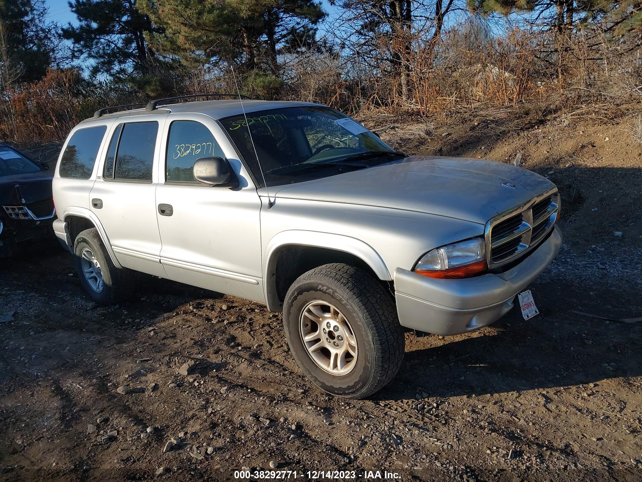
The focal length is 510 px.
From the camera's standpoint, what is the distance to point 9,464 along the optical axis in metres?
3.03

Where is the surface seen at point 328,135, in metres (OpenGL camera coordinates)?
(0.06, 0.91, -4.36)

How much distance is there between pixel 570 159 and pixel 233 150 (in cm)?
573

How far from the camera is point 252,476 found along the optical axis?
8.93 feet

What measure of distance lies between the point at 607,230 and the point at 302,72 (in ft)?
29.2

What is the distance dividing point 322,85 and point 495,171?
9.36m

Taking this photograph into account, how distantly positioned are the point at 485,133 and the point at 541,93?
158 centimetres

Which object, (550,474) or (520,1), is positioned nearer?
(550,474)

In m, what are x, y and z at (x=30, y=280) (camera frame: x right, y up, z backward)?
(-3.80, -0.51, -6.61)

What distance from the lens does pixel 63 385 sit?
387cm

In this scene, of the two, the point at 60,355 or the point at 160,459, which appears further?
the point at 60,355

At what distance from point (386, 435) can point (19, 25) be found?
2877cm

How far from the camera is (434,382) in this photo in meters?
3.50

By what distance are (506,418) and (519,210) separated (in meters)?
1.29

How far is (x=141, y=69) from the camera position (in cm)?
2030

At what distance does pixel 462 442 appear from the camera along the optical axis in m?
2.88

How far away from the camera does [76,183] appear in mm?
5277

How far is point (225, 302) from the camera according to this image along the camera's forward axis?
5332 millimetres

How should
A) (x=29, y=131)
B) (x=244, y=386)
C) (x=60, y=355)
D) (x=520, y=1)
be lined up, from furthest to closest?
1. (x=29, y=131)
2. (x=520, y=1)
3. (x=60, y=355)
4. (x=244, y=386)

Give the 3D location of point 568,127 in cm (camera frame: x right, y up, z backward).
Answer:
(404, 185, -824)

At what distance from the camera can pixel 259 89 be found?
45.2ft

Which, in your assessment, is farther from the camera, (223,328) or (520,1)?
(520,1)

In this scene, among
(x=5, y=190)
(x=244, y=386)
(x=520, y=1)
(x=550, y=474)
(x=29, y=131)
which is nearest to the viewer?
(x=550, y=474)
